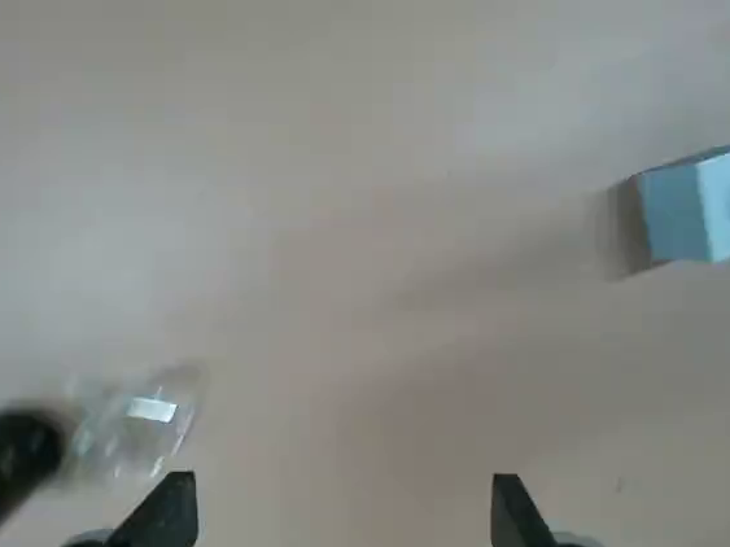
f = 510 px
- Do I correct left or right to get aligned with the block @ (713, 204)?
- Looks like right.
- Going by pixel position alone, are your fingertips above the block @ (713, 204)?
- No.
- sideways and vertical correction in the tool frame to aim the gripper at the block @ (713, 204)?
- Move 299 mm right and 114 mm up.
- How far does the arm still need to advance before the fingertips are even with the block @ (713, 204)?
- The block @ (713, 204) is 300 mm ahead.
